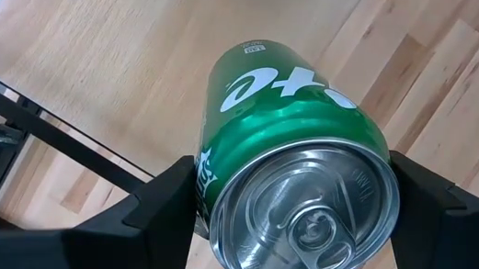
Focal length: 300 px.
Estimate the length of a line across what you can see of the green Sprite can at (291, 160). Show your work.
Physical size ≈ 5.2 cm
Opposite edges: (197, 160), (388, 160)
Apparent size = 388 - 197 = 191 px
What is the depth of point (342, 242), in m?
0.077
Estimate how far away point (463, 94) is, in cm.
36.9
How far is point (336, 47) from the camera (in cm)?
35.3
